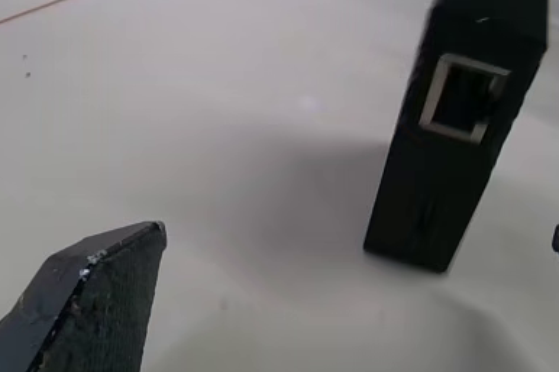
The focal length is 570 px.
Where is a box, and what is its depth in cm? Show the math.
Location: (461, 107)
Endpoints: (407, 85), (514, 118)
Apparent span = √((514 - 407)² + (118 - 85)²) = 112 px
Physical span ≈ 2.0 cm
Distance from the camera = focal length × physical span / apparent span = 570 × 2.0 / 112 = 10.2 cm
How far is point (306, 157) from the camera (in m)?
0.151
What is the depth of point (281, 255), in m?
0.128
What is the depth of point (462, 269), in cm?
13.0
